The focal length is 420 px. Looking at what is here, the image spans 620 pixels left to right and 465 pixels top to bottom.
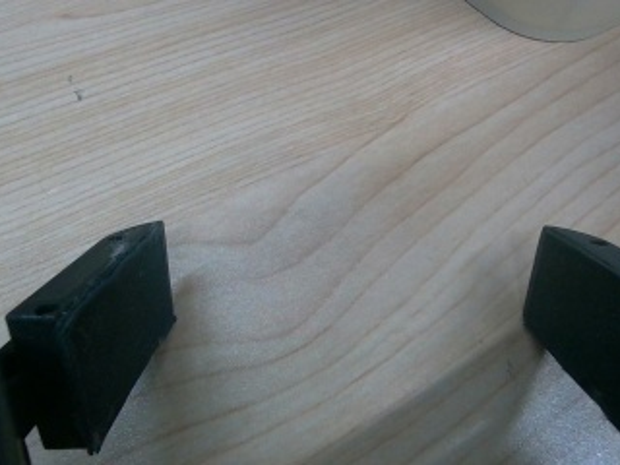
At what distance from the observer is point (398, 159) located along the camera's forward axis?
119mm

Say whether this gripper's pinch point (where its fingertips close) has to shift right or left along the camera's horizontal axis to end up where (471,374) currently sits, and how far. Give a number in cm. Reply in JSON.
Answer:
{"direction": "right", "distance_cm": 2.7}

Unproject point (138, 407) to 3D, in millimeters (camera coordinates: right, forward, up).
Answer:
(-37, 91, -38)

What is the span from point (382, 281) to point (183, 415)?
5.4cm

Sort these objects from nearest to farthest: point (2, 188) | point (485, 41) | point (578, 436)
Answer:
point (578, 436)
point (2, 188)
point (485, 41)

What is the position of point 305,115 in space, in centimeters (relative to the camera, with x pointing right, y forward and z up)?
(-0.1, 12.6, 3.5)

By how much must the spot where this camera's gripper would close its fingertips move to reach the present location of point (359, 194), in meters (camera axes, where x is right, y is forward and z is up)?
(0.004, 0.001, 0.018)

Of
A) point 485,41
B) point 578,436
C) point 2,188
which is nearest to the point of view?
point 578,436

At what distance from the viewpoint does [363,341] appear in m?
0.10

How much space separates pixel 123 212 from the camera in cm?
11.2

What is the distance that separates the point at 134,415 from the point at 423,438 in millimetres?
62

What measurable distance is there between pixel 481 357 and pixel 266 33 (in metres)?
0.12

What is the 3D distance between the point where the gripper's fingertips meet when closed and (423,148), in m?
0.04

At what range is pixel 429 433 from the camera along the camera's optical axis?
89 millimetres

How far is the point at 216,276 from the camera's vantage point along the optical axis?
0.10 meters

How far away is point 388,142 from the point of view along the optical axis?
0.400 feet

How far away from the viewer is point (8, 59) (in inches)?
5.34

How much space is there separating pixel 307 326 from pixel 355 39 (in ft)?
0.32

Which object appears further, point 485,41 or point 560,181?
point 485,41

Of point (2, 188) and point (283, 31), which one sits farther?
point (283, 31)

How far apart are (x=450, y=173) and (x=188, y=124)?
7.7 centimetres

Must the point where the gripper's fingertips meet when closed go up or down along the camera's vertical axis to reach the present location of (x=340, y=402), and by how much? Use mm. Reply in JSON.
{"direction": "down", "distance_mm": 29}

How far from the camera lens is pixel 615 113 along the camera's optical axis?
0.13 metres

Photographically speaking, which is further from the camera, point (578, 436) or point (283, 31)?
point (283, 31)

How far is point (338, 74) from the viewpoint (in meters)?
0.13

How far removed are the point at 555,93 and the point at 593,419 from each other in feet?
0.31

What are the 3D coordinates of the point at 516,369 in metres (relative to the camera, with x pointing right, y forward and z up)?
(0.047, 0.094, -0.031)
